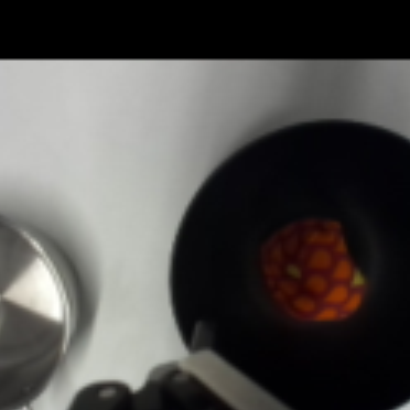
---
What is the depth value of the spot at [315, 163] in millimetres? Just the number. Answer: 247
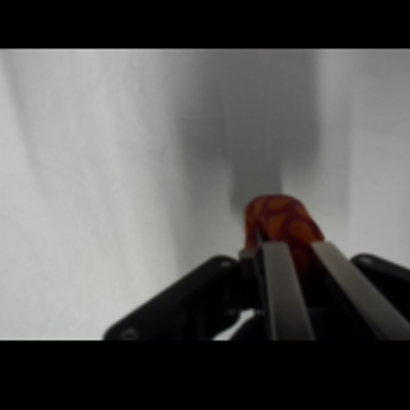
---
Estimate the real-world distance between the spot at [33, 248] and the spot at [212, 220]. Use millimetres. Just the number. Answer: 153
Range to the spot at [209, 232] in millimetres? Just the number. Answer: 224
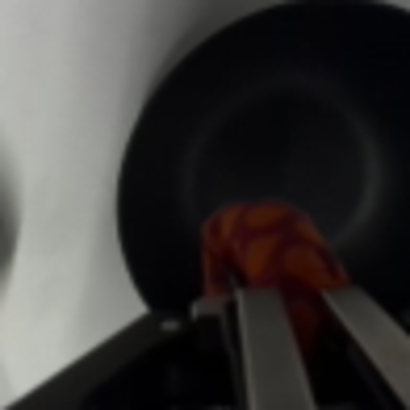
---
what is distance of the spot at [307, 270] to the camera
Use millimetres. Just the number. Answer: 128
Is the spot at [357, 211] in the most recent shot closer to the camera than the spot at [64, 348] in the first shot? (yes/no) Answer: No.
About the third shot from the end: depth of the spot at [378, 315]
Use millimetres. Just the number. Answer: 248
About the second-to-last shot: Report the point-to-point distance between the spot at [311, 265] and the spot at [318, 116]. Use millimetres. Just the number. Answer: 120
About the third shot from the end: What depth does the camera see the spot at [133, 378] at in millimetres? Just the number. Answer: 275
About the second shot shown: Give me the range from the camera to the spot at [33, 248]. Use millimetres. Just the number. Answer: 245
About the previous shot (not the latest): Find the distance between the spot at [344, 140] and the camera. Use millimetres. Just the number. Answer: 192
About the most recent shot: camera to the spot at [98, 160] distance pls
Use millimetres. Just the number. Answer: 269
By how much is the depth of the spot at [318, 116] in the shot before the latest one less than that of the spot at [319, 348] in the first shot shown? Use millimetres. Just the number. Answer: 60
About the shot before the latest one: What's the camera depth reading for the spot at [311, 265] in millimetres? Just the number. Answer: 114
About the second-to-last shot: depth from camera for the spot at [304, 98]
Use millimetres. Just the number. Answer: 187
